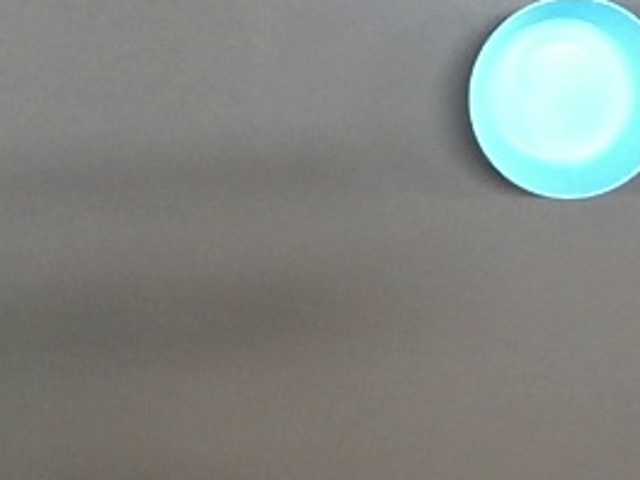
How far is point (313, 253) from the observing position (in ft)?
2.034

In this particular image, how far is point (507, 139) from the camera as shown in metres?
0.579

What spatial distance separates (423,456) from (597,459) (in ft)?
0.386

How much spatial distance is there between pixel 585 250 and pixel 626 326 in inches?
2.28

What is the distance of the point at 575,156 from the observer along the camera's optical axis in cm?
58.0

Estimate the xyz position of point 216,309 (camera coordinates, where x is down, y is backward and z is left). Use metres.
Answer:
(0.045, -0.635, 0.067)

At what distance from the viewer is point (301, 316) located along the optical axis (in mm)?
630

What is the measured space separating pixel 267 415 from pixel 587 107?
29.4 cm

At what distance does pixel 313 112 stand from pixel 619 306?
0.774ft

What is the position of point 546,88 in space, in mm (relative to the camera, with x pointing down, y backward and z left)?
(-95, -573, -142)

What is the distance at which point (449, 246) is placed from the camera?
23.98 inches

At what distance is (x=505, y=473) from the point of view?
64.0cm

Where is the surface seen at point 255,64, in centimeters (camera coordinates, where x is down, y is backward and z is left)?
(-11.2, -59.6, 4.0)

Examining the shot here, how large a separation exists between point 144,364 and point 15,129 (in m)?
0.177

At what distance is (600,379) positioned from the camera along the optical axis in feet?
2.029

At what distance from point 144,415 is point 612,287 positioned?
326 millimetres

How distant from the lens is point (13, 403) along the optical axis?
667mm

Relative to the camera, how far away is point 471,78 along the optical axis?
0.559 meters
